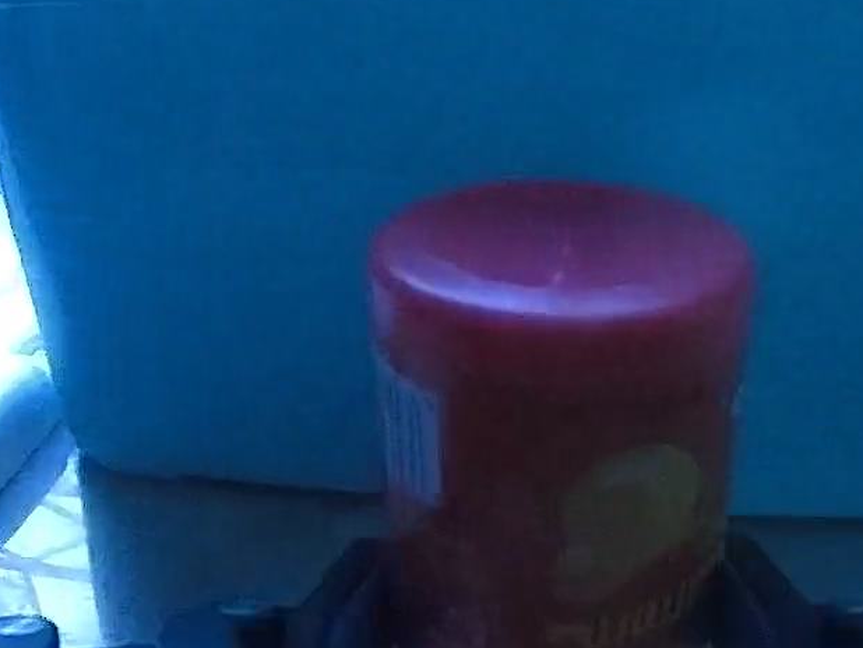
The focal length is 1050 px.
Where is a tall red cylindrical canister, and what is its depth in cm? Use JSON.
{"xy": [560, 492], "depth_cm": 10.2}
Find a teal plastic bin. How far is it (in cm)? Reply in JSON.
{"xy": [569, 102], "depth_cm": 18.9}
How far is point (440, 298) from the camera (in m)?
0.100
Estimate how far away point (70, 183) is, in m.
0.205
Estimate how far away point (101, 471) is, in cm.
25.1
